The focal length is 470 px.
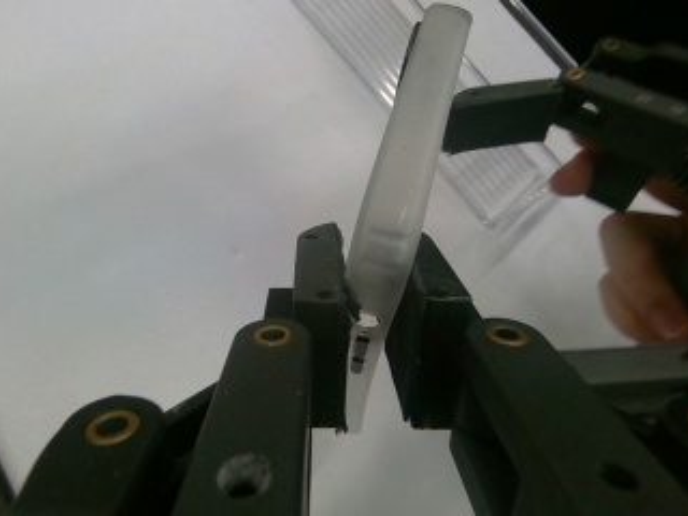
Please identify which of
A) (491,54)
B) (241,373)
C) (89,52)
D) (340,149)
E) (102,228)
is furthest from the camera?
(491,54)

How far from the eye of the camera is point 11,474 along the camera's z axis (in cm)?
17.7

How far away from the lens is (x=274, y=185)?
0.282 meters

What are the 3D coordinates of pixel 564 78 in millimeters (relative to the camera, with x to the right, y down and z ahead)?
(80, -66, 176)

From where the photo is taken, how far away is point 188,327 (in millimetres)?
229

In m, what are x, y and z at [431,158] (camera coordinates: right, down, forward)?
(0.017, -0.019, 0.092)

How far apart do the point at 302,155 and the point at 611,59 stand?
0.562ft

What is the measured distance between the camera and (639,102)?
0.535 feet

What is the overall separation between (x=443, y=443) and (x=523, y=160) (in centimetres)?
24.3

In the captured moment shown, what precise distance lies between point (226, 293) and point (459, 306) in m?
0.183

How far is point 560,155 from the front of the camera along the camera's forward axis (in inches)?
16.18

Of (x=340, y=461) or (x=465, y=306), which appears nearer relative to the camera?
(x=465, y=306)

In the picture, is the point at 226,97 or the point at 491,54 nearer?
the point at 226,97

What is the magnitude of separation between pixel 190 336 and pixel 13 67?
17.5cm

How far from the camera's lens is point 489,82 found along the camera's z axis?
41.6 cm

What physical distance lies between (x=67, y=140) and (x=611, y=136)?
25.0 centimetres

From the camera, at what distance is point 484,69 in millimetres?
420

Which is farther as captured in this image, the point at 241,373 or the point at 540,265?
the point at 540,265

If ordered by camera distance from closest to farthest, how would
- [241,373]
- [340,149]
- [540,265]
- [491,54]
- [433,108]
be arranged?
[241,373] → [433,108] → [340,149] → [540,265] → [491,54]

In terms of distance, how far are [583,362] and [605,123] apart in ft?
0.358

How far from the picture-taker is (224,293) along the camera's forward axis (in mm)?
244

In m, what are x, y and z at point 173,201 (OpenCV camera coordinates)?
(-0.094, -0.031, 0.251)

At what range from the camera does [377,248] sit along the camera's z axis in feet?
0.286
